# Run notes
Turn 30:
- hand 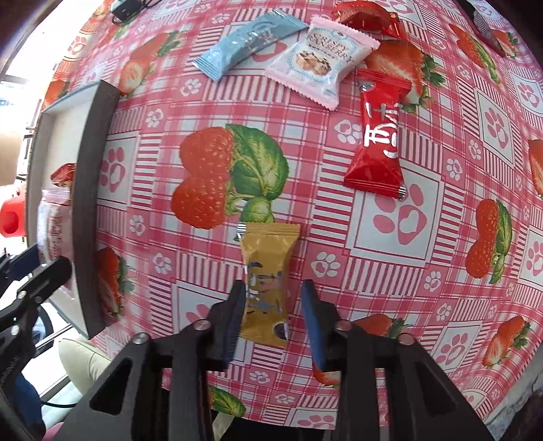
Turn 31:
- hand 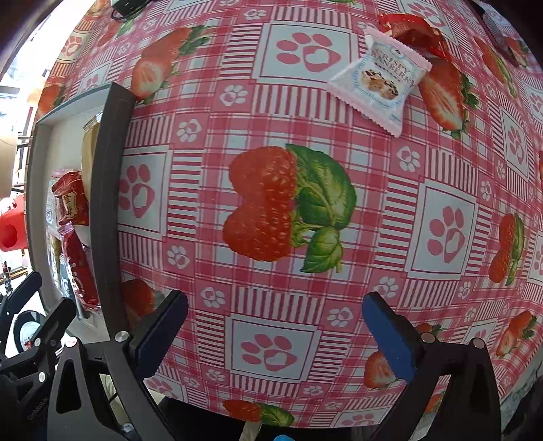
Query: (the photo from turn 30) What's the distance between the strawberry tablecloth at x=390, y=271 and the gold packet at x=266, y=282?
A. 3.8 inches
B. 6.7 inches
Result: A.
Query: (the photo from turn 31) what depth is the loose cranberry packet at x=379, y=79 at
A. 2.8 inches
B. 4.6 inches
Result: B.
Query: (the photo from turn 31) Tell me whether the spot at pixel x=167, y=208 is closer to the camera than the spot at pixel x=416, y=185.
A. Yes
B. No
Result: B.
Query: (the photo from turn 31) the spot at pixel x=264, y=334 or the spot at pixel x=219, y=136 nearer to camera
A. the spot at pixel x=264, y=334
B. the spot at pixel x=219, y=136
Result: B.
